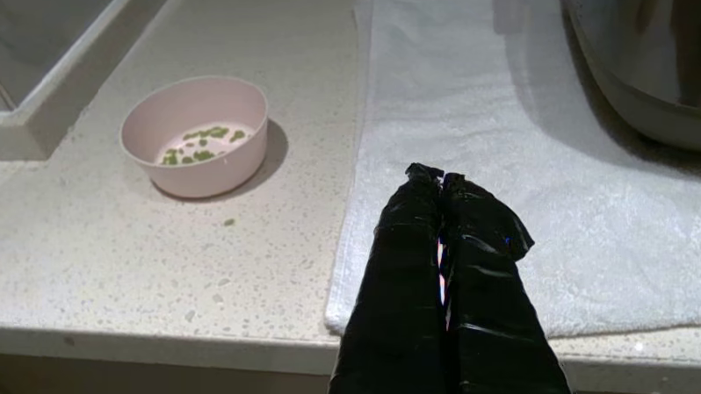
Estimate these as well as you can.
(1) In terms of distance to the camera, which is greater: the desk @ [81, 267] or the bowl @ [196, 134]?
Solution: the bowl
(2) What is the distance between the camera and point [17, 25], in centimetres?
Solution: 53.3 centimetres
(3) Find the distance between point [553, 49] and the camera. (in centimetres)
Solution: 55.4 centimetres
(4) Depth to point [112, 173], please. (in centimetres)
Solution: 51.3 centimetres
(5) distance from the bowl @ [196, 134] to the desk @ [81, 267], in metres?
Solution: 0.157 metres
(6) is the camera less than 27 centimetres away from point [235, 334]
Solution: no
